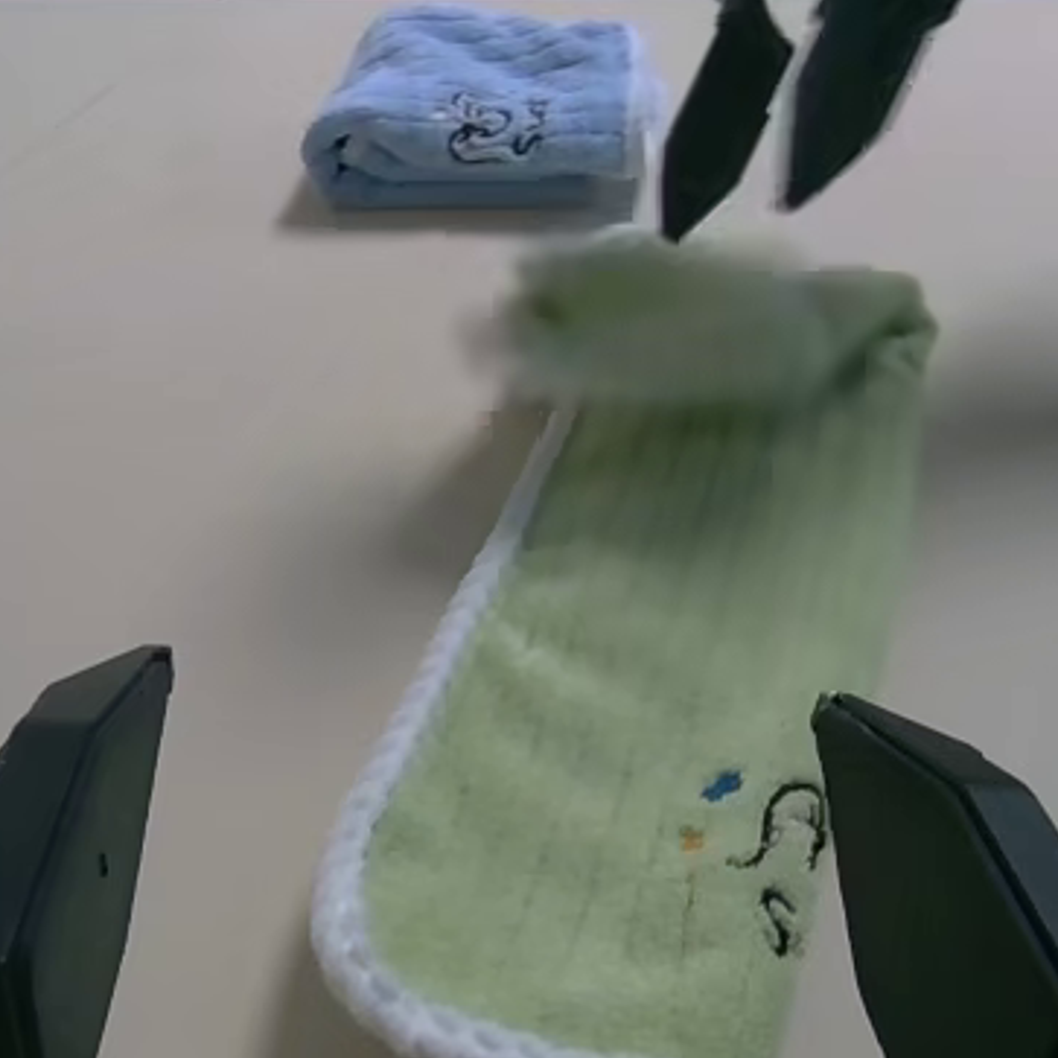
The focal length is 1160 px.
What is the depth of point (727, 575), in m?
0.334
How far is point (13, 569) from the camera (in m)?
0.362
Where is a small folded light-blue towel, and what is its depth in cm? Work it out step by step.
Location: (488, 109)
Opposite edges: (323, 103), (647, 117)
Span in pixels = √((647 − 323)² + (117 − 103)²) = 324 px
True span ≈ 13.0 cm
Depth = focal length × true span ÷ span in pixels = 1160 × 13.0 ÷ 324 = 46.5 cm
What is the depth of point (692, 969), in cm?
24.5
